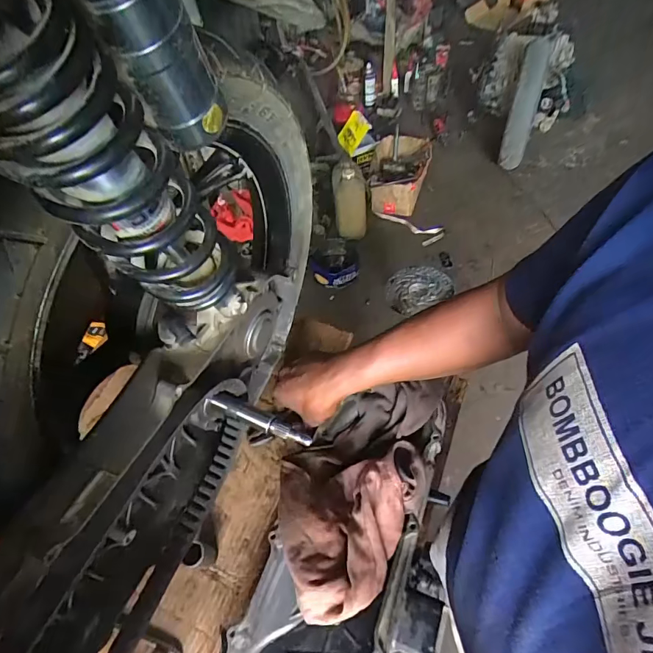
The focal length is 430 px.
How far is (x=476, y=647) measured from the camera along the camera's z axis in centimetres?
33.9

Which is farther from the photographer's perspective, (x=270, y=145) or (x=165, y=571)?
(x=270, y=145)

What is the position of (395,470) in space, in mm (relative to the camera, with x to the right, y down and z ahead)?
(73, 153, 460)

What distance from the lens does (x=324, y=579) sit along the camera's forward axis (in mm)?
433

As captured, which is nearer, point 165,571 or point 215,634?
point 165,571

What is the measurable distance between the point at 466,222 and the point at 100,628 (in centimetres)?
188.6

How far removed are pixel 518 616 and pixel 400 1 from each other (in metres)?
2.76

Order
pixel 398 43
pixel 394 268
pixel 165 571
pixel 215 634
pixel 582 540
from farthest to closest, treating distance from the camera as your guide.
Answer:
pixel 398 43
pixel 394 268
pixel 215 634
pixel 165 571
pixel 582 540

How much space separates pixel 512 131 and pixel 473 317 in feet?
5.36

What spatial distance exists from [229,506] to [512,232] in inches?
68.92

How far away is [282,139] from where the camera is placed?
0.45 metres

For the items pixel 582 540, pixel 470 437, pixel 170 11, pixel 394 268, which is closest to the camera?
pixel 170 11

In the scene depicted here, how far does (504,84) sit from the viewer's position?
183.4 centimetres

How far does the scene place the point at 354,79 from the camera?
240.0 centimetres

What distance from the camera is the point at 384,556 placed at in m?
0.42

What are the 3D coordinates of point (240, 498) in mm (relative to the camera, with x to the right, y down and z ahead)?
(-117, 234, 587)

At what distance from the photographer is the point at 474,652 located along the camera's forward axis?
1.127 ft

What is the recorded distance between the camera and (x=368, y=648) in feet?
1.40

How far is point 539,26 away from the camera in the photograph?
6.403 feet

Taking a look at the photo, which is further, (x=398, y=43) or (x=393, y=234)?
(x=398, y=43)

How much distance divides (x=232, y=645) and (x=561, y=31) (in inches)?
93.25

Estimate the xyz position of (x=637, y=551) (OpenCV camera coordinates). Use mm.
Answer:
(150, 109, 208)

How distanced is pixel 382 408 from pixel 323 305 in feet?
3.85
